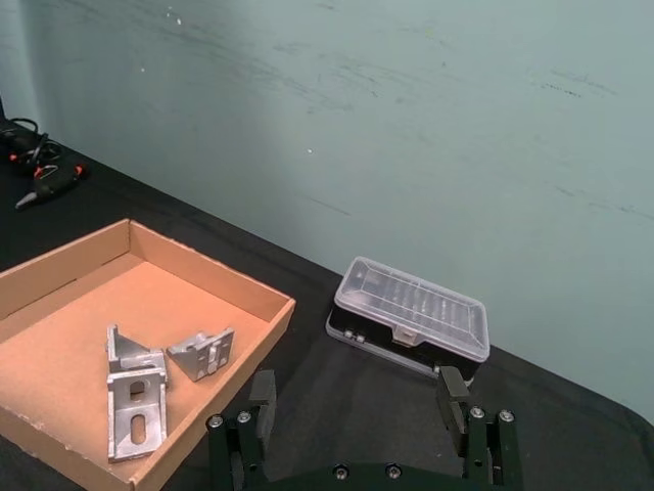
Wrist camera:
<question>How far is the spot at (129,45) from where the picture was taken?
Options: 46.9 inches | 32.1 inches</question>
<answer>32.1 inches</answer>
<question>Tell me the distance from the viewpoint to the spot at (275,48).
Options: 27.5 inches | 5.8 inches | 12.6 inches</question>
<answer>27.5 inches</answer>
<question>how far away is the spot at (229,252) from the camera in this shot
Options: 66.6 inches | 10.2 inches | 35.7 inches | 19.1 inches</question>
<answer>19.1 inches</answer>
<question>camera to the spot at (590,151) distance pls
Options: 34.6 inches | 22.6 inches</question>
<answer>22.6 inches</answer>
